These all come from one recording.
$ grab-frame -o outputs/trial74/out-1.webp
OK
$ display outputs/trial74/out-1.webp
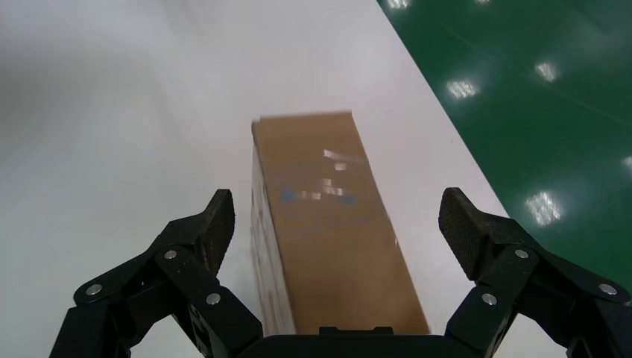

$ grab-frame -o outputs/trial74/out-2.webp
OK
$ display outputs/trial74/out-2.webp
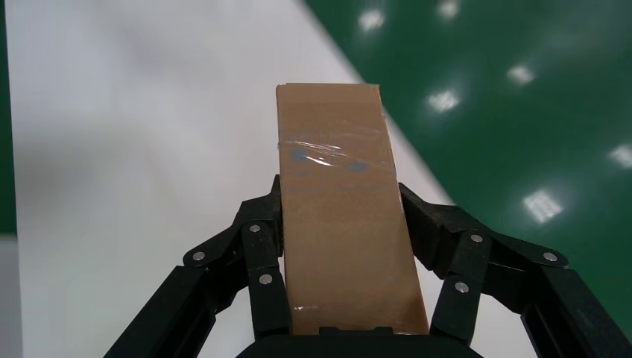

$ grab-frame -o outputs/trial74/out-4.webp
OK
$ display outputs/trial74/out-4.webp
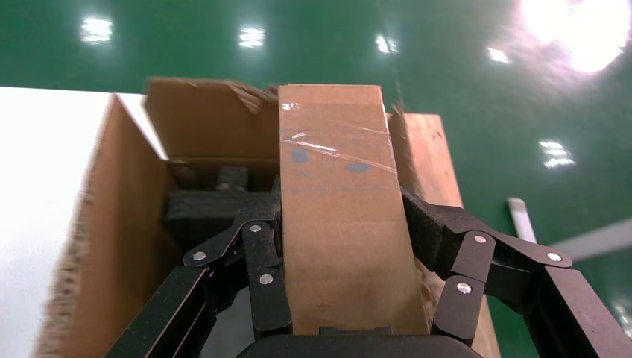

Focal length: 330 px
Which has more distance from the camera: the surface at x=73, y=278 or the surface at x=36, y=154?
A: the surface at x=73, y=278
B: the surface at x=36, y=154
B
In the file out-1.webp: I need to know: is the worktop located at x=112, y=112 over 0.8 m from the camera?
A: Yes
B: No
B
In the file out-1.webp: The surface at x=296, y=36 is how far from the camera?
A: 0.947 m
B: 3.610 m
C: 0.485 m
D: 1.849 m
C
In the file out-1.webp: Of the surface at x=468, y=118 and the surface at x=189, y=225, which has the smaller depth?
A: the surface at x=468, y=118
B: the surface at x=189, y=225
B
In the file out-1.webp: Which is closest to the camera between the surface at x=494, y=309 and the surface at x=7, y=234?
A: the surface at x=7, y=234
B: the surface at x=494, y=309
B
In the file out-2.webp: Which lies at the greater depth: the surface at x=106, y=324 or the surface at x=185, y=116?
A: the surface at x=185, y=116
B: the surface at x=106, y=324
A
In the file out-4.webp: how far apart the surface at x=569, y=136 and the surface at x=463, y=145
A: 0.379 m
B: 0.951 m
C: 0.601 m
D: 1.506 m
C
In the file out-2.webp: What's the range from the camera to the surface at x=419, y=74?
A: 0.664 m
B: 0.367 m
A
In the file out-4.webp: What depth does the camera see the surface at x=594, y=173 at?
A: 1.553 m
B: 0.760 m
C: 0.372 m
A
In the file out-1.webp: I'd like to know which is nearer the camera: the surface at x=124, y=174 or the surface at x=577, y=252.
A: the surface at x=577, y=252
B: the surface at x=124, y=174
B
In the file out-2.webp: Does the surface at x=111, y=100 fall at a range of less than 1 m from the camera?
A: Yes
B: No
A
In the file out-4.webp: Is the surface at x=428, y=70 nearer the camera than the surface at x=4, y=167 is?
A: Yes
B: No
B
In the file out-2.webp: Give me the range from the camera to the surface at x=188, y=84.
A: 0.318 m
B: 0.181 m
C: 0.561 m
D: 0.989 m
C
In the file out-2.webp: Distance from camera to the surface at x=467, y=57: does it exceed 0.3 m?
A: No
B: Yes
B
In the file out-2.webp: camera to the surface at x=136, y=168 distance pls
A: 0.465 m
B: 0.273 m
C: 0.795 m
A
